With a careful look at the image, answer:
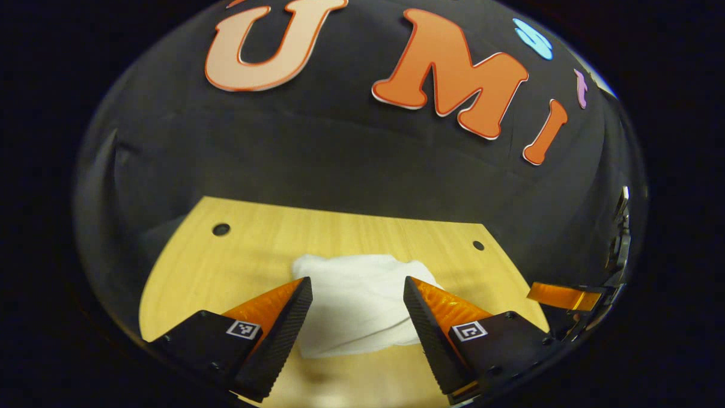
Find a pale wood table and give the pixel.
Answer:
[227,267]

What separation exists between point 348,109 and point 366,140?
0.254 feet

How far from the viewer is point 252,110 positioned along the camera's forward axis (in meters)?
0.28

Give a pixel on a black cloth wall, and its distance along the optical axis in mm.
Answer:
(335, 158), 379 mm

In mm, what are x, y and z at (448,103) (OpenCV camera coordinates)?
(165, -218, 295)

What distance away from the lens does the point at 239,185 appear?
0.40 metres

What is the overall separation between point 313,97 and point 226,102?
6.96 inches

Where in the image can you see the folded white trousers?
(359, 303)

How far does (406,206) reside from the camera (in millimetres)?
489

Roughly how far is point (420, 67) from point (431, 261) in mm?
448

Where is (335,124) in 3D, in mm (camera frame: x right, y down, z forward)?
(-50, -168, 326)

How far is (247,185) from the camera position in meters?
0.40

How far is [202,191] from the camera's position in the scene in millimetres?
382

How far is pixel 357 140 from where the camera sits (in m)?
0.35

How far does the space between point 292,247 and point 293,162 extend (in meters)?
0.21

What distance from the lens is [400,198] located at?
46.7 centimetres

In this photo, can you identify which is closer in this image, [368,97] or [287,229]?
[368,97]

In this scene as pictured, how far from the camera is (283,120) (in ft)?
1.01

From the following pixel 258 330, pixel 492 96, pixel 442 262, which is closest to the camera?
pixel 258 330
